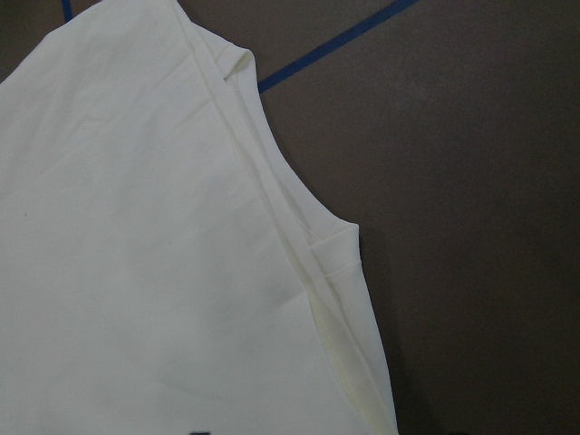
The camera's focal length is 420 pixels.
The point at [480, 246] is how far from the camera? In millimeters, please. The depth is 230 millimeters.
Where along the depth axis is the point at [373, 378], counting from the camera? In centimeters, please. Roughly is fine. Somewhere near 23 centimeters.
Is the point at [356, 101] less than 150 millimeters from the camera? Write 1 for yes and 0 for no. 0
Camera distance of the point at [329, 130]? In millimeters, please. 283 millimeters or so.
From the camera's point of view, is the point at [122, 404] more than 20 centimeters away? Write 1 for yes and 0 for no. 1
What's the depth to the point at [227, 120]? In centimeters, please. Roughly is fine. Its depth is about 32 centimeters.
